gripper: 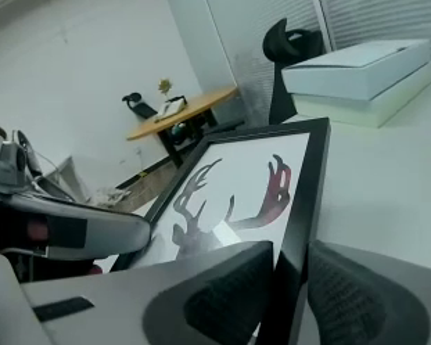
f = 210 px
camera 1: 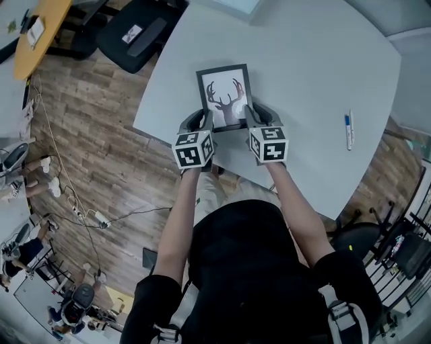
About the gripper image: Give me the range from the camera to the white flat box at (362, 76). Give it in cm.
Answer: 25.3 cm
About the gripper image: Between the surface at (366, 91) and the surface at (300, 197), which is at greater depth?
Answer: the surface at (366, 91)
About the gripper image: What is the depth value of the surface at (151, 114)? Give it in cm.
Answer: 263.4 cm
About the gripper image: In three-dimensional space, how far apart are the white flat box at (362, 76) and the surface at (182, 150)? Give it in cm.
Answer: 280.4 cm
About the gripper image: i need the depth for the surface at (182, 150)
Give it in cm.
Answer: 296.9 cm
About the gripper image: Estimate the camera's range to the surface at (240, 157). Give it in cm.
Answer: 17.9 cm
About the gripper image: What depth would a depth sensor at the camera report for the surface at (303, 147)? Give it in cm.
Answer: 14.3 cm
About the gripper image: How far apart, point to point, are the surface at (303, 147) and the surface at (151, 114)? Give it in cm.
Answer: 272.5 cm
